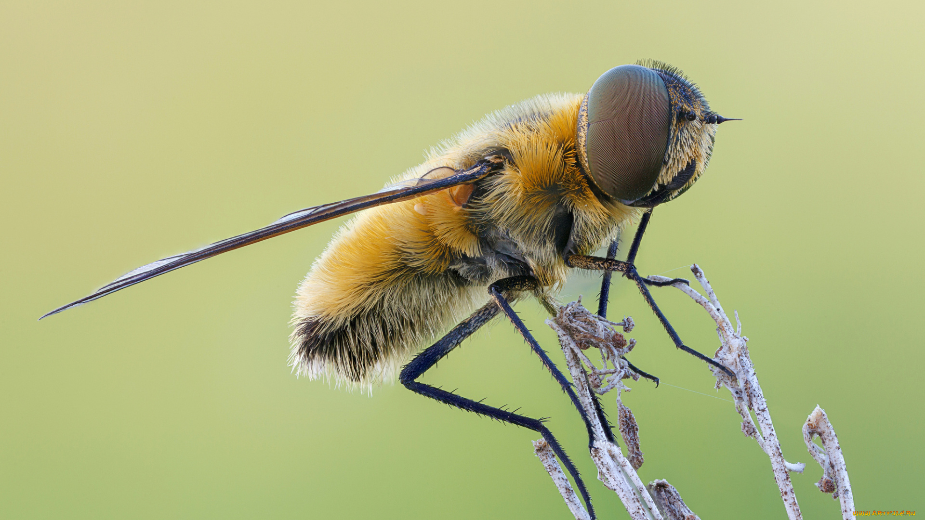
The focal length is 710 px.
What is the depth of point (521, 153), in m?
0.016
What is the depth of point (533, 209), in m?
0.016
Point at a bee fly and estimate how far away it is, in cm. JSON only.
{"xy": [486, 232], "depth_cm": 1.7}
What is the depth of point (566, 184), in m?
0.016
